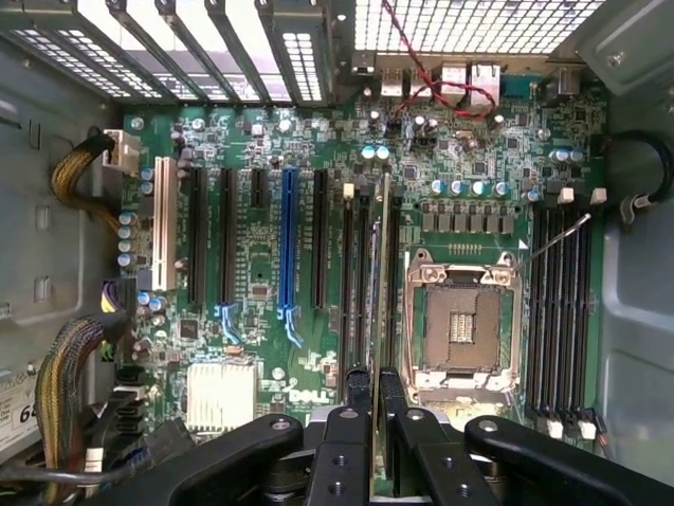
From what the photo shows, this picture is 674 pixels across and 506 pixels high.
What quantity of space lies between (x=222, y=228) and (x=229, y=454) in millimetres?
203

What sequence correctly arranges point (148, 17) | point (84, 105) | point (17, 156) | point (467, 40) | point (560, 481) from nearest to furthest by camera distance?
point (560, 481), point (148, 17), point (17, 156), point (467, 40), point (84, 105)

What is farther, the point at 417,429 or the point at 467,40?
the point at 467,40

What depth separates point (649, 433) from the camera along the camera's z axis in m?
0.226

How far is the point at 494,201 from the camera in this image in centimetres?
27.3

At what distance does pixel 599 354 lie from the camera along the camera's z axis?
0.891ft

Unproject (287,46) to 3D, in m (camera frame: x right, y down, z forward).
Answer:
(-0.023, -0.096, 0.193)

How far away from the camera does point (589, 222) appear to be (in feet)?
0.881

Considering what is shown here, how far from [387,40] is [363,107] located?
0.054m

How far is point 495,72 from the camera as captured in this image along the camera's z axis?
243 mm

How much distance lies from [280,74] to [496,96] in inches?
4.94

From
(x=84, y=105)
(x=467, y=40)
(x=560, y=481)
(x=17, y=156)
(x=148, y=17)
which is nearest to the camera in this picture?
(x=560, y=481)

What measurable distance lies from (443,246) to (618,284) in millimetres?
111

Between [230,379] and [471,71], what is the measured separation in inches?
9.58

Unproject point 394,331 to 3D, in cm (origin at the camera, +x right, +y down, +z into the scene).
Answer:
(3.7, 5.1, 27.1)

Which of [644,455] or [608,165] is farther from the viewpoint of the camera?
[608,165]

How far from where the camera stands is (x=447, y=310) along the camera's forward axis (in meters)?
0.273

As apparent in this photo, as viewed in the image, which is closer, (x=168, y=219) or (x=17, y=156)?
(x=17, y=156)

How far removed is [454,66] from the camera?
0.806 ft

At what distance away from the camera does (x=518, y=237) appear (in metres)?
0.273

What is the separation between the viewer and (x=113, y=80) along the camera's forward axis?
0.791 ft

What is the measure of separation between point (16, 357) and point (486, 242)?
27.4cm

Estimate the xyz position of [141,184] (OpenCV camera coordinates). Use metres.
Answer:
(-0.131, -0.046, 0.277)
